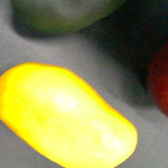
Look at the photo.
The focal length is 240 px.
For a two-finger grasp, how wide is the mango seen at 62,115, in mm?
To grasp the mango seen at 62,115, the gripper must open about 63 millimetres.
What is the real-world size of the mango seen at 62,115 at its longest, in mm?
A ruler laid along the mango seen at 62,115 would read about 110 millimetres.
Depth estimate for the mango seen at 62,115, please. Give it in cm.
The mango seen at 62,115 lies at roughly 16.0 centimetres from the camera.
